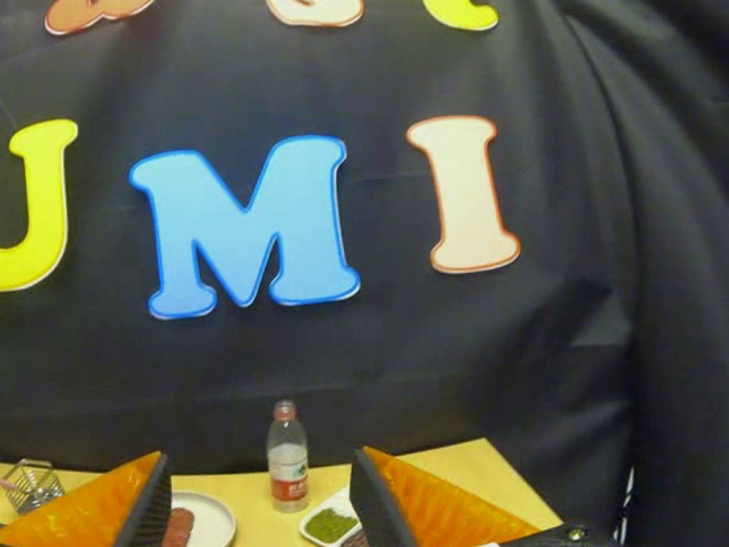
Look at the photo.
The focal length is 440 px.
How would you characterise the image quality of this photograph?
The image is adequately lit but somewhat soft, with limited fine detail.

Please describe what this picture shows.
The picture shows two orange and black gripper fingers in front of a light wooden table holding a plastic bottle, dishes of food and a small wire basket, with large colourful letters on a black cloth backdrop behind it.

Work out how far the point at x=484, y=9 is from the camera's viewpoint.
26.9in

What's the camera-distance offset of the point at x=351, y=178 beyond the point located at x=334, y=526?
5.5in

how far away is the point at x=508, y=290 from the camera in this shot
29.1in

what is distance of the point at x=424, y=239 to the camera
27.7in

